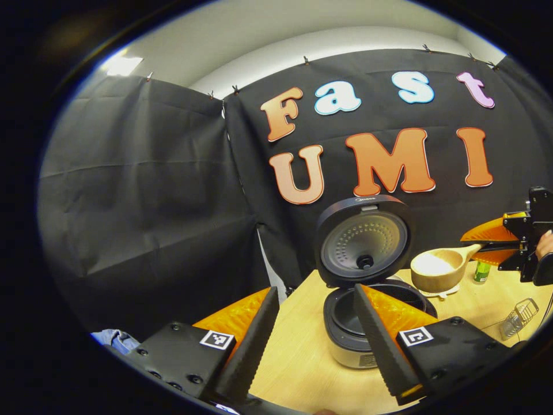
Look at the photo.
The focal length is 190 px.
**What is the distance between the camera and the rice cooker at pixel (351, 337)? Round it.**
approx. 24 centimeters

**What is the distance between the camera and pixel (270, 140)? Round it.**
approx. 99 centimeters

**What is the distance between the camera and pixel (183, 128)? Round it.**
approx. 83 centimeters

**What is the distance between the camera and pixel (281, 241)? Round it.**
approx. 117 centimeters

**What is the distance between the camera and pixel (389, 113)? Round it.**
approx. 59 centimeters

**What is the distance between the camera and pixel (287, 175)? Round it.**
approx. 97 centimeters

